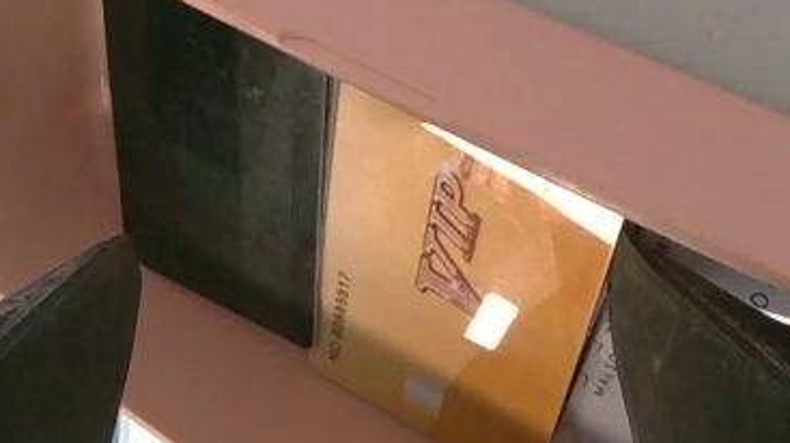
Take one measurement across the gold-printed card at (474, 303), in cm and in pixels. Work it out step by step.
Real size ≈ 5.2 cm
Edge pixels: (324, 231), (580, 354)
Size in the image = sqrt((580 - 324)^2 + (354 - 231)^2) = 284 px
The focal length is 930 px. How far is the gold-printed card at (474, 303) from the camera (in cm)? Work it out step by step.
Depth = focal length * real size / size in the image = 930 * 5.2 / 284 = 17.0 cm
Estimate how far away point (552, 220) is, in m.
0.149
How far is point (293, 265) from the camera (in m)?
0.186
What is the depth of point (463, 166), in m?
0.153
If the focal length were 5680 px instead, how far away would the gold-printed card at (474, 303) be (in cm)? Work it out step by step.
Depth = focal length * real size / size in the image = 5680 * 5.2 / 284 = 104.0 cm
